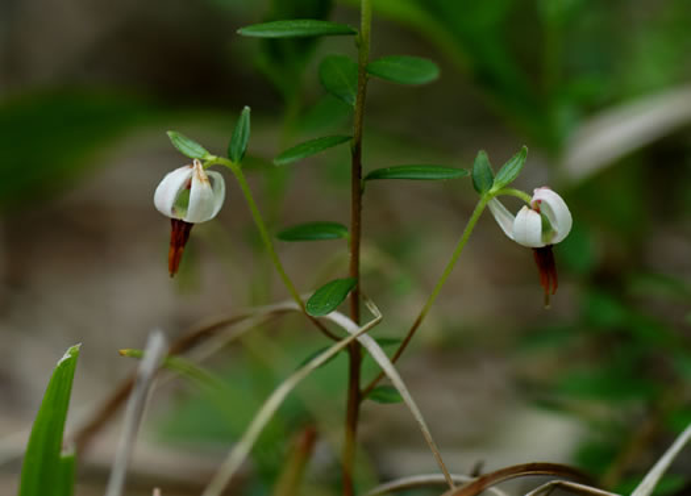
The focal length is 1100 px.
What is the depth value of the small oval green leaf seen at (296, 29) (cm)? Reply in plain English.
The camera is separated from the small oval green leaf seen at (296, 29) by 12.2 centimetres.
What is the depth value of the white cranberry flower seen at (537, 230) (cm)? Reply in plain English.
The camera is separated from the white cranberry flower seen at (537, 230) by 11.7 centimetres.
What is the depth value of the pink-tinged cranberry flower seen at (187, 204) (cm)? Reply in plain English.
The camera is separated from the pink-tinged cranberry flower seen at (187, 204) by 12.3 centimetres.
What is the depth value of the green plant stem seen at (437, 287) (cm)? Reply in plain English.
The camera is separated from the green plant stem seen at (437, 287) by 12.5 centimetres.
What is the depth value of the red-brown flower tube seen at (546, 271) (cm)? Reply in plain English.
The camera is separated from the red-brown flower tube seen at (546, 271) by 12.3 centimetres.
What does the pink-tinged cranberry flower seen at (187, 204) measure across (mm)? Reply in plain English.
The pink-tinged cranberry flower seen at (187, 204) is approximately 7 millimetres in width.
